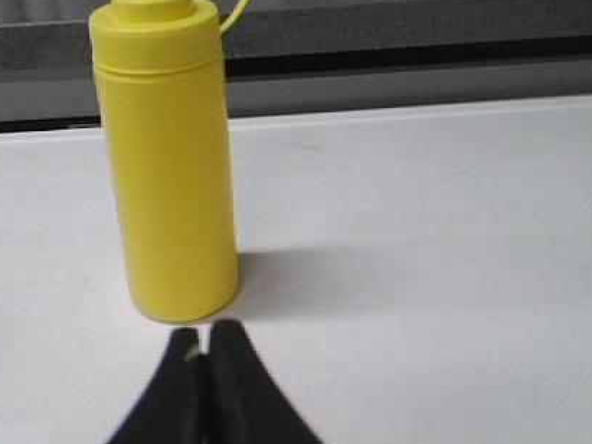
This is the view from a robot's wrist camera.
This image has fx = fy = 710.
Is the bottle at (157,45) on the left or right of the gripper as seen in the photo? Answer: Left.
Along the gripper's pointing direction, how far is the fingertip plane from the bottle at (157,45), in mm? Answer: About 222 mm.
